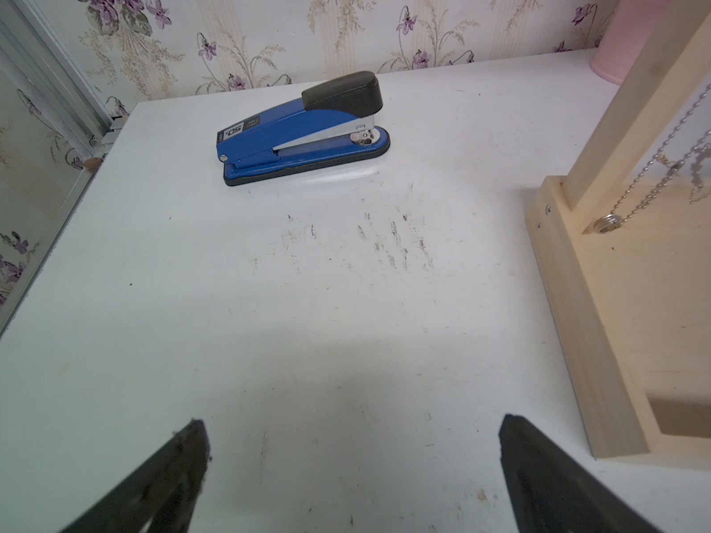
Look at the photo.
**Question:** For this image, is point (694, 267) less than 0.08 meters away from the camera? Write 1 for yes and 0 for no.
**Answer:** 0

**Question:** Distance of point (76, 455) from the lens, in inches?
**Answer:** 6.4 inches

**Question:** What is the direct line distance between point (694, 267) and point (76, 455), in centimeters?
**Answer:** 38.1 centimeters

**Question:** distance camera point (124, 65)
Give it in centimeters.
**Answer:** 34.9 centimeters

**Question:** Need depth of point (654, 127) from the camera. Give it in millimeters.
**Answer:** 139 millimeters

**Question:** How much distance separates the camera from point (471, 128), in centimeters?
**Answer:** 29.3 centimeters

